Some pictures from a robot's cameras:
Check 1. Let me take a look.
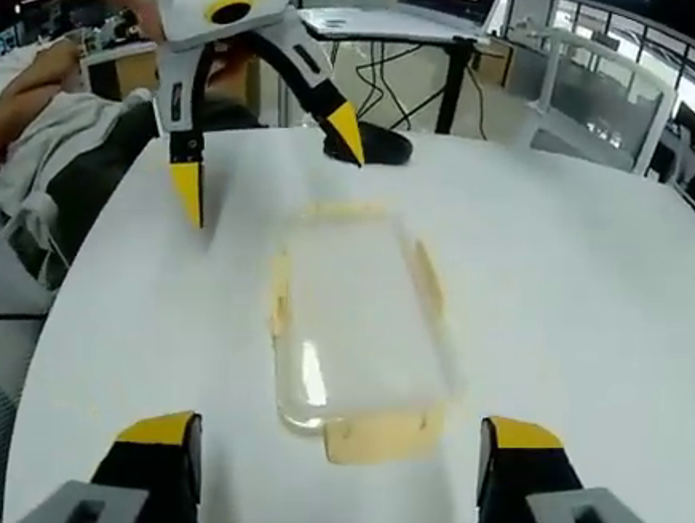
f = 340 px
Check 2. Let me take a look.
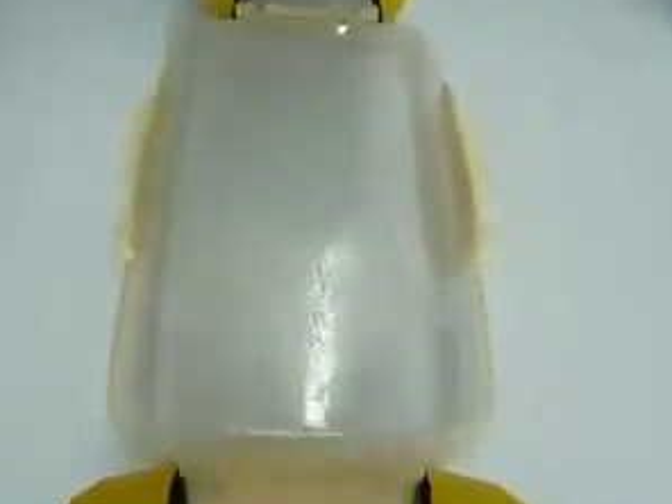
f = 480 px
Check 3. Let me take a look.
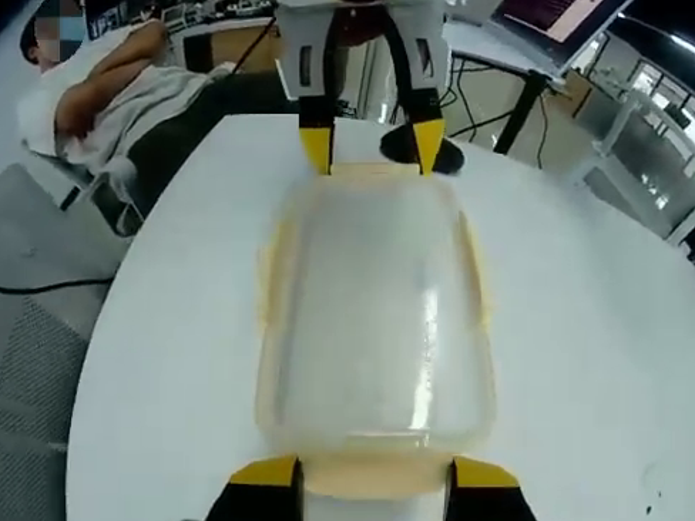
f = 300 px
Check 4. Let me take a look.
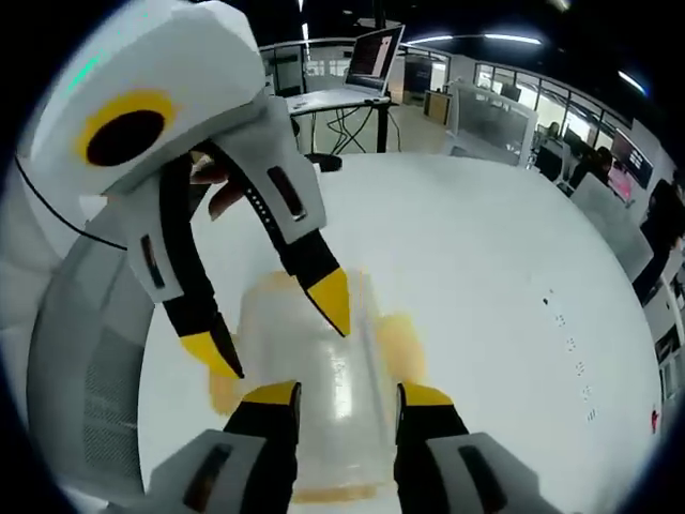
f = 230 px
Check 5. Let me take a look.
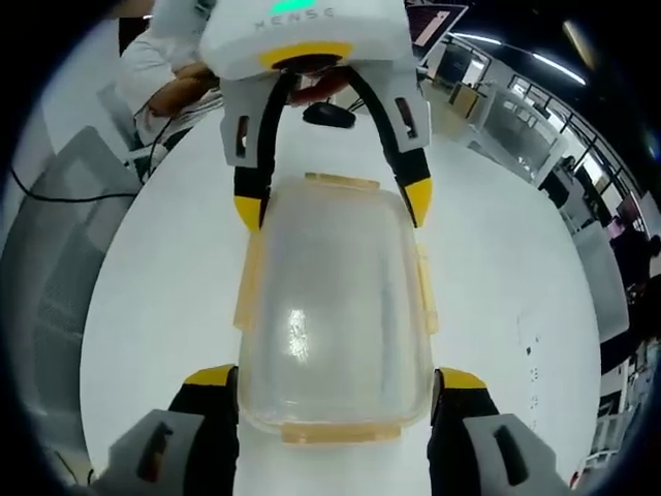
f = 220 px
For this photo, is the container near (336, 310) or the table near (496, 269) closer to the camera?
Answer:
Should be the container.
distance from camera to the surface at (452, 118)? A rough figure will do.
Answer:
106 inches from the camera.
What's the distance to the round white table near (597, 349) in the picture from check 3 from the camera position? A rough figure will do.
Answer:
I'd estimate 9 inches.
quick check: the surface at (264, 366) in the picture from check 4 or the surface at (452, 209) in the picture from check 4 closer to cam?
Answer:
The surface at (264, 366) in the picture from check 4 is closest.
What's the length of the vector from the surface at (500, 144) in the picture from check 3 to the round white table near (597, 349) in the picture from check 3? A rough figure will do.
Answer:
It comes to 22 inches.
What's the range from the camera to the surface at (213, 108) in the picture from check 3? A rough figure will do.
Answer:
Estimated at 25 inches.
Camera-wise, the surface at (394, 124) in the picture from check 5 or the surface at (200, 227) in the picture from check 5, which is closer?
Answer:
That would be the surface at (394, 124) in the picture from check 5.
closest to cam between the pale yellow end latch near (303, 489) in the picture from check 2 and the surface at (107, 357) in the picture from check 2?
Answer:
the pale yellow end latch near (303, 489) in the picture from check 2
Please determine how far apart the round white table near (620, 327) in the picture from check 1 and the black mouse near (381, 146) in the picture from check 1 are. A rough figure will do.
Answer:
Best guess: 13 inches.
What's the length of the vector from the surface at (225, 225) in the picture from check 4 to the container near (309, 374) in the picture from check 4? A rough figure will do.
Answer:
About 12 inches apart.
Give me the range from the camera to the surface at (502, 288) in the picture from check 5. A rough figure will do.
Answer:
Close to 9 inches.
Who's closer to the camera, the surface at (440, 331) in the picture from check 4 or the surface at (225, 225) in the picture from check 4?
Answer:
It looks like the surface at (440, 331) in the picture from check 4 is nearer.
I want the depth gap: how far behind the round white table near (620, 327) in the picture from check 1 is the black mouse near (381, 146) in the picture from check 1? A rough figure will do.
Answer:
Approximately 5 inches.
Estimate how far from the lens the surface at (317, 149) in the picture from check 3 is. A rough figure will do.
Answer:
Approximately 7 inches.
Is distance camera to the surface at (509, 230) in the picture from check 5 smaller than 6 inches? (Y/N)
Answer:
N
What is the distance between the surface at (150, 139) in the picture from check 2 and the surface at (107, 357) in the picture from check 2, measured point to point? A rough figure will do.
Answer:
3 inches
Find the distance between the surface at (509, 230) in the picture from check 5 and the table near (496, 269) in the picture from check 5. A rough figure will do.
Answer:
It's about 5 inches.
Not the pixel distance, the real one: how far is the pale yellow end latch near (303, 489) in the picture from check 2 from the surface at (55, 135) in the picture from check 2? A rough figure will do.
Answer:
Around 6 inches, point to point.
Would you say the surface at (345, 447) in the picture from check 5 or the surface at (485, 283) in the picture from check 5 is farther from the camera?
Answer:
The surface at (485, 283) in the picture from check 5 is deeper.
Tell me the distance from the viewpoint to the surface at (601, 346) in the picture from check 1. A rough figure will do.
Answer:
The camera is 9 inches from the surface at (601, 346) in the picture from check 1.
